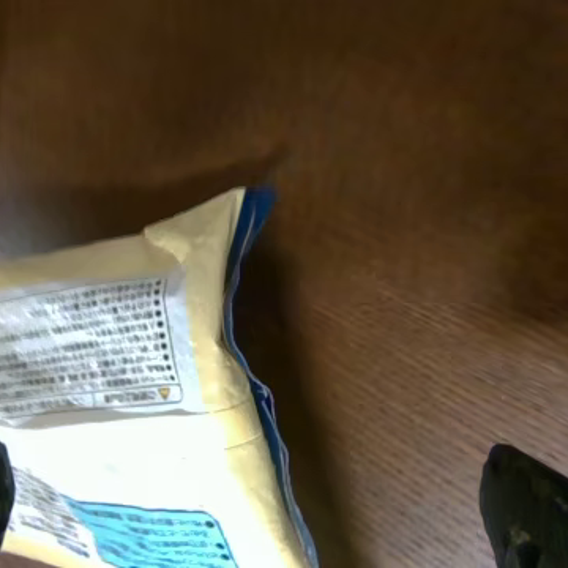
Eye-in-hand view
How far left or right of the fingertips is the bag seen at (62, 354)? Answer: 5.3 cm left
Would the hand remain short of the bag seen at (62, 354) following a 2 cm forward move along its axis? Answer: Yes
